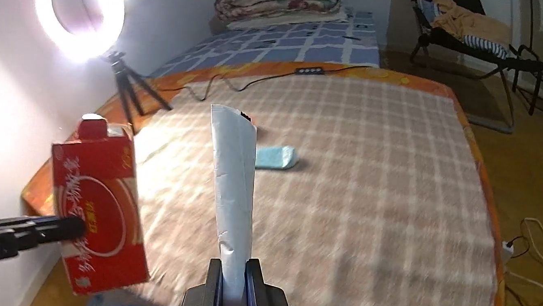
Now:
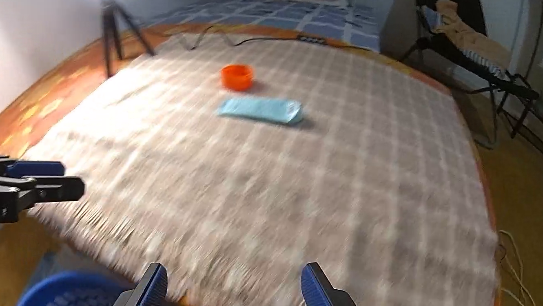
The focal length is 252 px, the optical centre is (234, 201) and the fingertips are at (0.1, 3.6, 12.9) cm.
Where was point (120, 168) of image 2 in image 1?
[151, 223]
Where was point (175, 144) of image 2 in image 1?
[193, 199]
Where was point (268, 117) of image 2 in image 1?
[267, 165]
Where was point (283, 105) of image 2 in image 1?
[279, 151]
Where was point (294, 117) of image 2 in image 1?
[288, 162]
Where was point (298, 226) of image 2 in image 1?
[290, 261]
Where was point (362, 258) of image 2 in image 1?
[345, 283]
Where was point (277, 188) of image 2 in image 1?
[273, 231]
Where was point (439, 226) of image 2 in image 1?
[427, 243]
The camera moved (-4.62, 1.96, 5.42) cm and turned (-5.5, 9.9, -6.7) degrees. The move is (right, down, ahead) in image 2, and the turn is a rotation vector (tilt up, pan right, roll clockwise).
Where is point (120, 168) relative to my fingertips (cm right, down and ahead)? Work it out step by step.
Match in image 1: (151, 223)
Lens distortion: too large to triangulate
Depth by eye ≈ 26.1 cm
Right of the camera ≈ -12.8 cm
Down from the camera ≈ -3.7 cm
Offset = (right, down, depth) - fingertips = (-12.8, -3.7, 26.1) - (0.1, 3.6, 12.9) = (-12.9, -7.3, 13.2) cm
Would closing now pinch that exact spot? no
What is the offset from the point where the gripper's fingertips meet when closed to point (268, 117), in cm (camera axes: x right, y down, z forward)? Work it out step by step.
Match in image 1: (267, 165)
Lens distortion: small
Corrected for the turn = (267, 165) rotated by (5.5, -9.9, 6.7) degrees = (229, 142)
Disparity in x = 229 - 268 = -39 px
Pixels from centre = 229 - 234 = -5 px
Depth = (focal length · move right - pixels from centre · move ahead) / disparity = (252 · (-4.62) - (-5) · 5.42) / (-39) = (-1164.24 - (-27.1)) / (-39) = -1137.14 / (-39) = 29.2 cm
Right of the camera ≈ 4.1 cm
Down from the camera ≈ -10.3 cm
Offset = (right, down, depth) - fingertips = (4.1, -10.3, 29.2) - (0.1, 3.6, 12.9) = (4.0, -13.9, 16.3) cm
Would closing now pinch that exact spot? no
